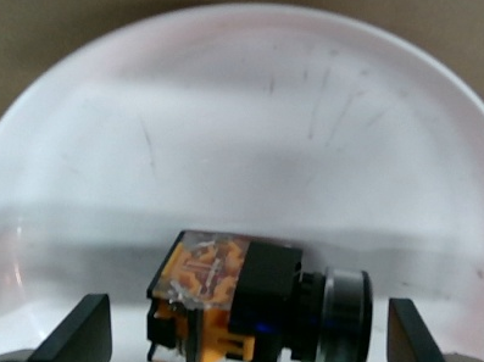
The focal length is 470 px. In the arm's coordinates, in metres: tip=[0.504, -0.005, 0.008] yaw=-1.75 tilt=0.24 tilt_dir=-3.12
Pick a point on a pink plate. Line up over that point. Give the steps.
Pink plate: pixel (256, 122)
Where the gripper would land: (253, 309)
Offset right in the image ≈ 0.004 m
Offset up in the image ≈ 0.065 m
Image right, in the arm's axes = (cos(yaw), sin(yaw)) = (cos(-1.75), sin(-1.75)) = (-0.178, -0.984)
Image up, in the arm's axes = (-sin(yaw), cos(yaw)) = (0.984, -0.178)
Move = offset right × image right + offset up × image up = 0.004 × (-0.178, -0.984) + 0.065 × (0.984, -0.178) = (0.063, -0.016) m
Goal = tip + move = (0.504, -0.005) + (0.063, -0.016) = (0.567, -0.021) m
Distance to move = √(0.063² + (-0.016)²) = 0.065 m
Lined up to begin with (within 0.02 m)? 0.065 ≥ 0.02, so no
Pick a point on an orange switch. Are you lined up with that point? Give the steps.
Orange switch: pixel (256, 312)
Where the gripper would land: (253, 309)
Offset right in the image ≈ 0.002 m
Offset up in the image ≈ 0.017 m
Image right, in the arm's axes = (cos(yaw), sin(yaw)) = (cos(-1.75), sin(-1.75)) = (-0.178, -0.984)
Image up, in the arm's axes = (-sin(yaw), cos(yaw)) = (0.984, -0.178)
Move = offset right × image right + offset up × image up = 0.002 × (-0.178, -0.984) + 0.017 × (0.984, -0.178) = (0.016, -0.005) m
Goal = tip + move = (0.504, -0.005) + (0.016, -0.005) = (0.520, -0.010) m
Distance to move = √(0.016² + (-0.005)²) = 0.017 m
Lined up (within 0.02 m)? 0.017 < 0.02, so yes
